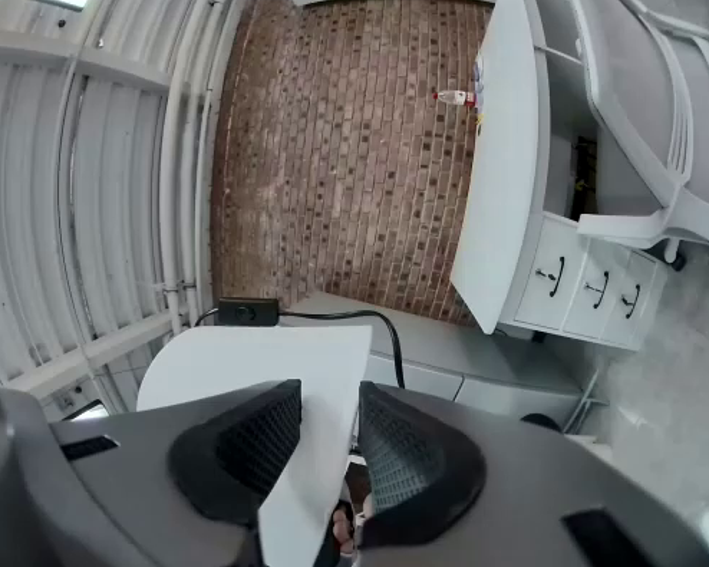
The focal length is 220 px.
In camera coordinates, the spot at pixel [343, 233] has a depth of 1.29 metres.
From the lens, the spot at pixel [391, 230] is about 1.23 metres away.
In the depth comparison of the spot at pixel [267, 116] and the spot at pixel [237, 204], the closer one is the spot at pixel [267, 116].
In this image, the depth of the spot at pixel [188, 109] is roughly 0.98 metres.
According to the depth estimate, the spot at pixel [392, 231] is 1.23 metres from the camera.
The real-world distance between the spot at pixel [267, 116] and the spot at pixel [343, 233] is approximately 0.98 metres.
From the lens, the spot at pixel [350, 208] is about 1.24 metres away.
